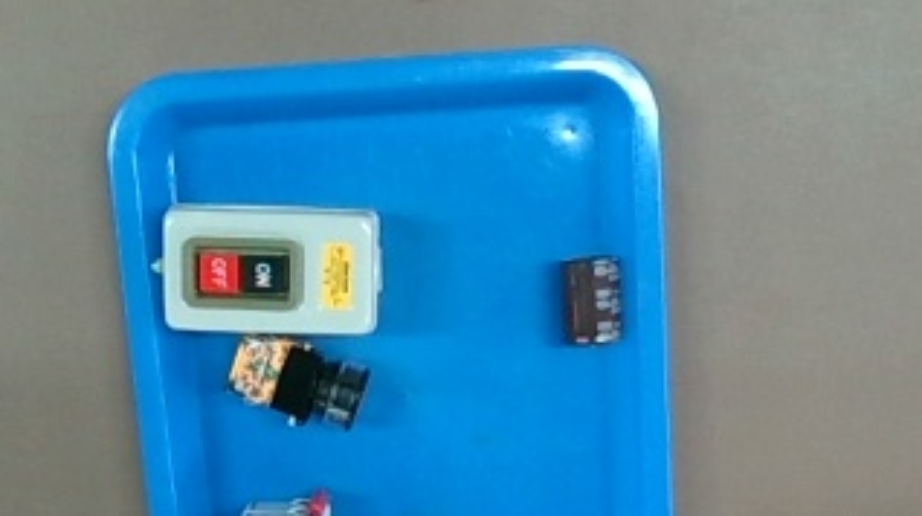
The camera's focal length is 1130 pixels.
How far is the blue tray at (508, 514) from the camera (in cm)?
56.3
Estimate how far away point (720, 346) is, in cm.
58.9
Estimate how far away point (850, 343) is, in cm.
59.0
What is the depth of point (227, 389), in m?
0.583
